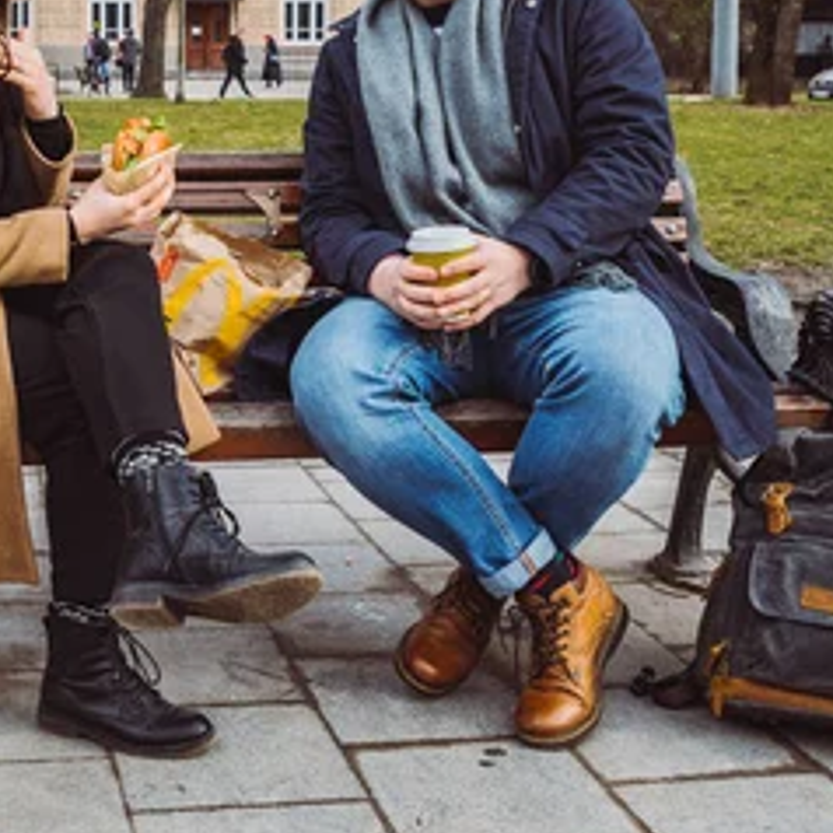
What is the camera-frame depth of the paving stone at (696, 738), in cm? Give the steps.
Edge pixels: (604, 709), (792, 765)
Actual span parallel to the image plane ~ 34.6 cm
Span in the image = sqrt((792 - 604)**2 + (765 - 709)**2) = 196 px
Focal length ~ 1740 px
Distance from the camera = focal length * actual span / span in the image = 1740 * 34.6 / 196 = 307.2 cm
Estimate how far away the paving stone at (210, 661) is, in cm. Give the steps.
Edge pixels: (138, 635), (301, 698)
Actual span parallel to the image plane ~ 35.4 cm
Span in the image = sqrt((301 - 138)**2 + (698 - 635)**2) = 175 px
Distance from the camera = focal length * actual span / span in the image = 1740 * 35.4 / 175 = 352.0 cm
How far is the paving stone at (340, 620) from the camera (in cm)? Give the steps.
Edge pixels: (273, 626), (414, 621)
Actual span parallel to the image plane ~ 30.7 cm
Span in the image = sqrt((414 - 273)**2 + (626 - 621)**2) = 141 px
Distance from the camera = focal length * actual span / span in the image = 1740 * 30.7 / 141 = 378.9 cm
